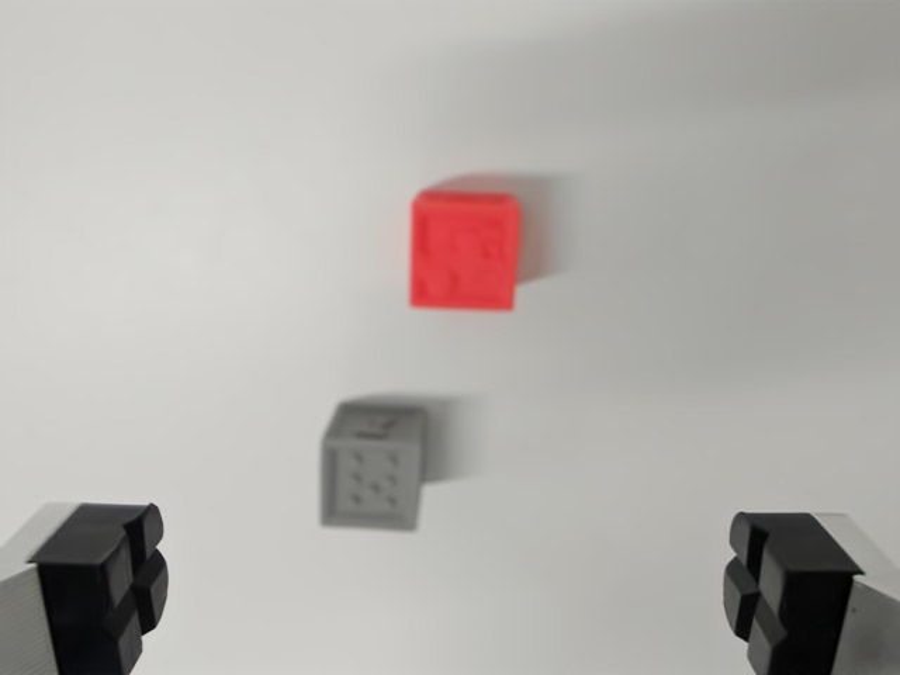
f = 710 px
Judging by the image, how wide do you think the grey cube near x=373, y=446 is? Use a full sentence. The estimated width of the grey cube near x=373, y=446 is 5.5cm.
